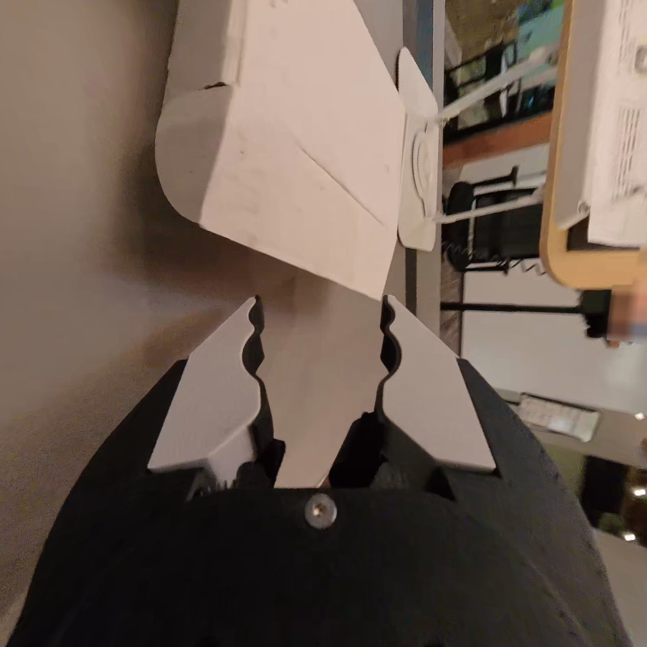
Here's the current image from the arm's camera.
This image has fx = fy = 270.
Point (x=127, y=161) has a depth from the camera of 118 millimetres.
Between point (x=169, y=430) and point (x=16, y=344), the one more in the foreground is point (x=169, y=430).
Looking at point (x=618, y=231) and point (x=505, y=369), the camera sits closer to point (x=618, y=231).
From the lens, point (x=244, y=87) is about 98 millimetres away.
